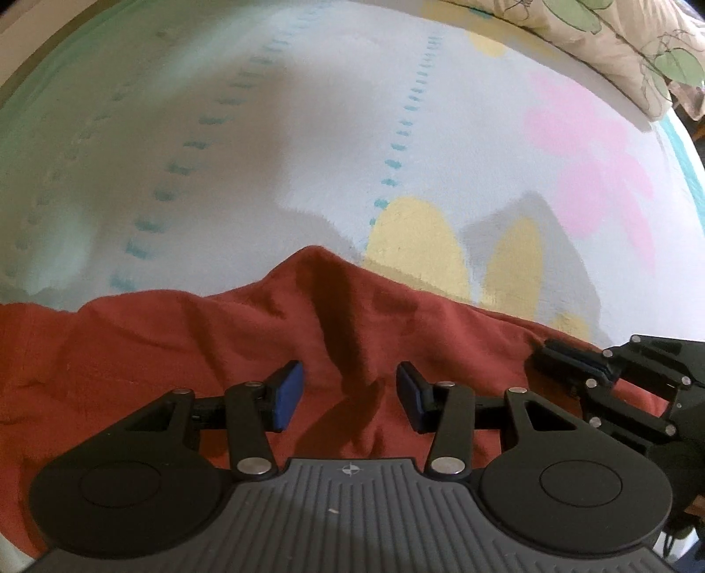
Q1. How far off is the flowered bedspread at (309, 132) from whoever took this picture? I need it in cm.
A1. Around 22.7 cm

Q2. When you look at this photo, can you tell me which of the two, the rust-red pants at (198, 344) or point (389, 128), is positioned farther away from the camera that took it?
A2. Point (389, 128)

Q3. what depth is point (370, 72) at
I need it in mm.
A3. Around 262 mm

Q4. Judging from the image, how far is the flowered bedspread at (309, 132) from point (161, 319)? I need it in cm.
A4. Around 16.7 cm

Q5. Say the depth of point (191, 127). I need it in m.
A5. Around 0.215 m

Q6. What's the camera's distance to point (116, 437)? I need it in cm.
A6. Around 6.0 cm

